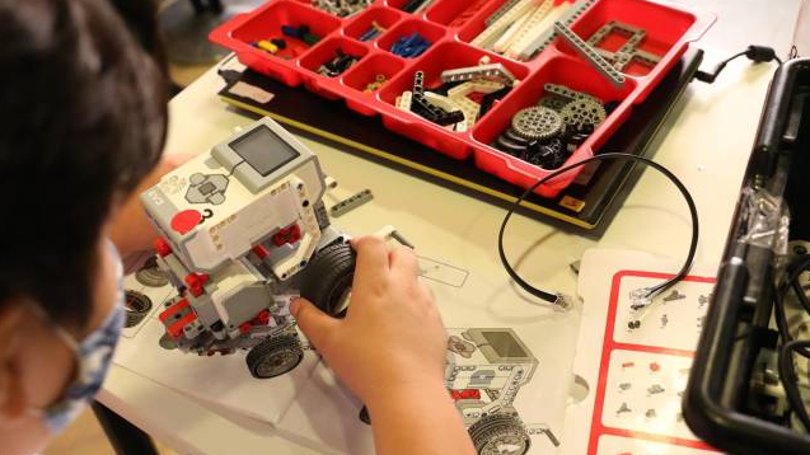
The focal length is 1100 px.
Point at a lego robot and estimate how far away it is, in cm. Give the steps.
Pixel: (248, 248)
Endpoints: (251, 126), (251, 373)
Apparent size = 373 − 126 = 247 px
Real size ≈ 16.5 cm
Depth = focal length × real size ÷ apparent size = 1100 × 16.5 ÷ 247 = 73.5 cm
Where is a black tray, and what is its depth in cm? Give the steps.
Pixel: (466, 174)
Endpoints: (221, 98), (649, 155)
Apparent size = √((649 − 221)² + (155 − 98)²) = 432 px
Real size ≈ 35.2 cm
Depth = focal length × real size ÷ apparent size = 1100 × 35.2 ÷ 432 = 89.6 cm
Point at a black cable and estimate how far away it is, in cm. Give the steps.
Pixel: (581, 163)
Endpoints: (497, 244), (696, 209)
Apparent size = √((696 − 497)² + (244 − 209)²) = 202 px
Real size ≈ 14.3 cm
Depth = focal length × real size ÷ apparent size = 1100 × 14.3 ÷ 202 = 77.9 cm
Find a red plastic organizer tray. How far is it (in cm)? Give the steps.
Pixel: (450, 40)
Endpoints: (218, 28), (675, 59)
Apparent size = √((675 − 218)² + (59 − 28)²) = 458 px
Real size ≈ 40.8 cm
Depth = focal length × real size ÷ apparent size = 1100 × 40.8 ÷ 458 = 98.0 cm
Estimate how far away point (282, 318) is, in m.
0.783
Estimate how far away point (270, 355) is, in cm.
76.0
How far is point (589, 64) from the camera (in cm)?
91.2
